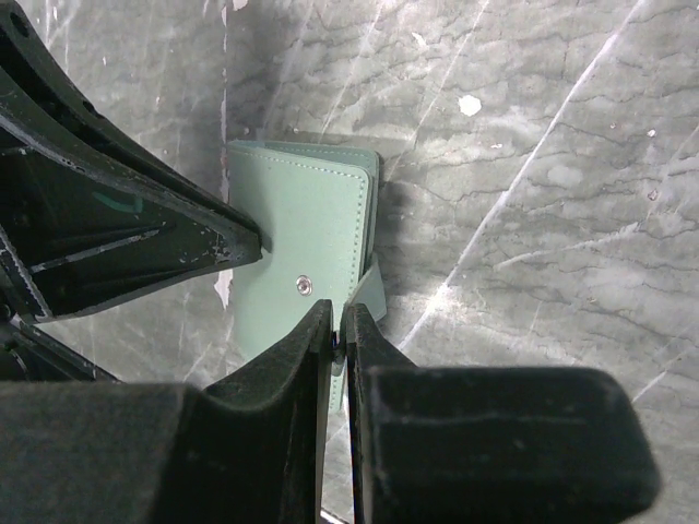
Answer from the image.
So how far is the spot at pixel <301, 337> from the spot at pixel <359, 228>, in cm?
6.1
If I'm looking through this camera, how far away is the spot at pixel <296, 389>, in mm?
76
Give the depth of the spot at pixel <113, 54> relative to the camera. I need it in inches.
9.2
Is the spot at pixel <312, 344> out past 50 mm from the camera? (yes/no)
Yes.
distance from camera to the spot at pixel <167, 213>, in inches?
6.3
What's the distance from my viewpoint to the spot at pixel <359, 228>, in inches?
6.2
